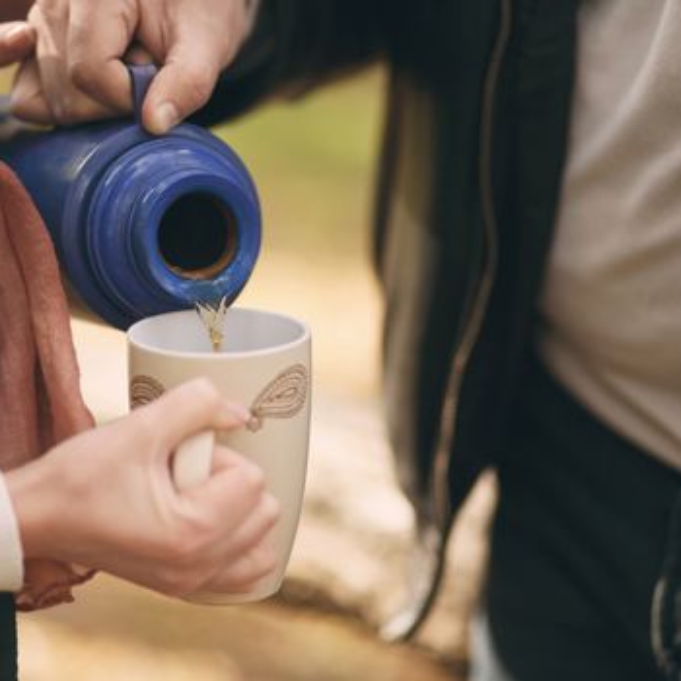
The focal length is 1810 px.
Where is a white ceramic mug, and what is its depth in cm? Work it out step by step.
Pixel: (248, 382)
Endpoints: (193, 312), (283, 576)
Size in pixels = √((283 - 193)² + (576 - 312)²) = 279 px
Real size ≈ 11.4 cm
Distance from the camera = focal length × real size / size in pixels = 1810 × 11.4 / 279 = 74.0 cm
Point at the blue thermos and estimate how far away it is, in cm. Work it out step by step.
Pixel: (143, 213)
Endpoints: (8, 143), (251, 271)
Size in pixels = √((251 - 8)² + (271 - 143)²) = 275 px
Real size ≈ 11.7 cm
Distance from the camera = focal length × real size / size in pixels = 1810 × 11.7 / 275 = 77.0 cm
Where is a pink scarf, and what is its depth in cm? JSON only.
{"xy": [20, 333], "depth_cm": 75.0}
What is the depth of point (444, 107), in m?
1.03
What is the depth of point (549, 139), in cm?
97.2
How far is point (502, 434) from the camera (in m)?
1.09
